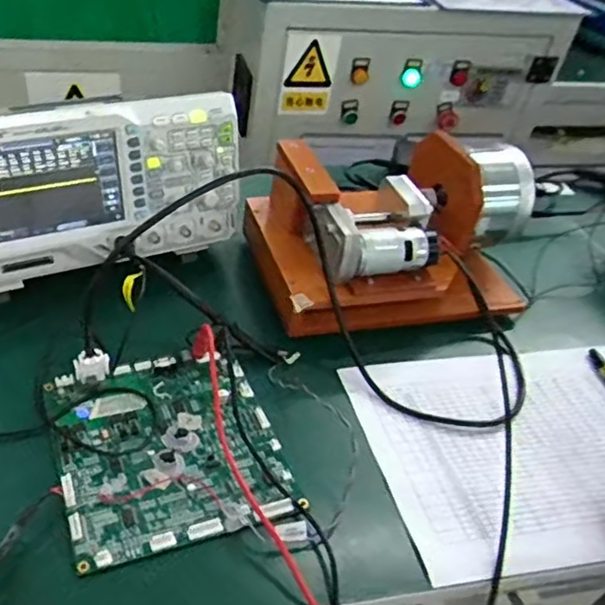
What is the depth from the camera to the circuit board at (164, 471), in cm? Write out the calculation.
Edge pixels: (59, 481), (281, 444)
Real span parallel to the image plane ≈ 18.8 cm
Span in pixels = √((281 − 59)² + (481 − 444)²) = 225 px
Focal length ≈ 620 px
Distance = focal length × real span ÷ span in pixels = 620 × 18.8 ÷ 225 = 51.8 cm
